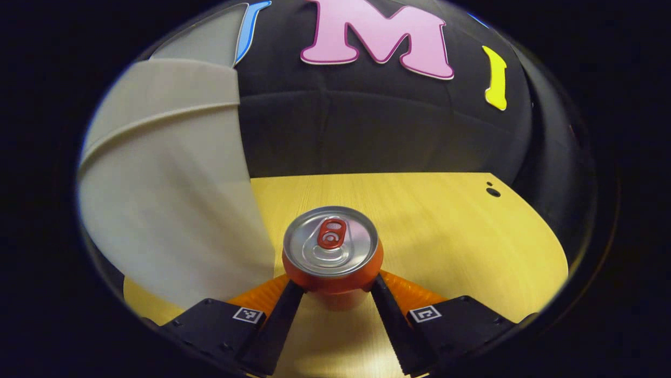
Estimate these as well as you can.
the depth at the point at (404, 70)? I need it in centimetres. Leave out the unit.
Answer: 27.6
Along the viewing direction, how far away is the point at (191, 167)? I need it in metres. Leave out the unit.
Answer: 0.083
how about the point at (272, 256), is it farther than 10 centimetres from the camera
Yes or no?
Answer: yes
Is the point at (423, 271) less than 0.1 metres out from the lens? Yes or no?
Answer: no
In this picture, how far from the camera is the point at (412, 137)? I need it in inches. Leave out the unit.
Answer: 16.2
